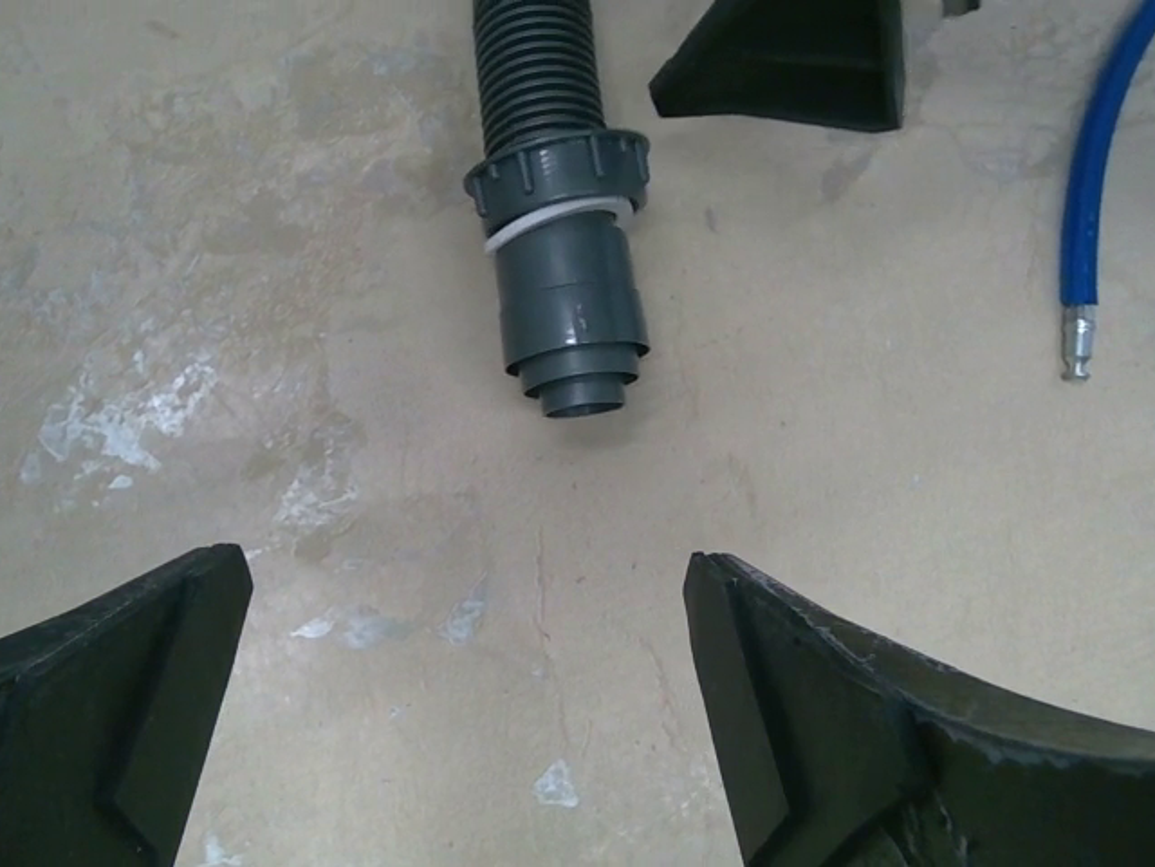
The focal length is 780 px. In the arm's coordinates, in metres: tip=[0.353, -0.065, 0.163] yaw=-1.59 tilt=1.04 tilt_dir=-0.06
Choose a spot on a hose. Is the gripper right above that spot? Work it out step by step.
Hose: pixel (1090, 158)
Spot straight below the gripper: (450, 581)
Offset right in the image ≈ 0.281 m
Offset up in the image ≈ 0.186 m
Image right, in the arm's axes = (cos(yaw), sin(yaw)) = (cos(-1.59), sin(-1.59)) = (-0.019, -1.000)
Image up, in the arm's axes = (-sin(yaw), cos(yaw)) = (1.000, -0.019)
Move = offset right × image right + offset up × image up = 0.281 × (-0.019, -1.000) + 0.186 × (1.000, -0.019) = (0.181, -0.285) m
Target = tip + move = (0.353, -0.065) + (0.181, -0.285) = (0.534, -0.350) m
Length of the move = √(0.181² + (-0.285)²) = 0.338 m
Lined up (within 0.02 m)? 0.338 ≥ 0.02, so no
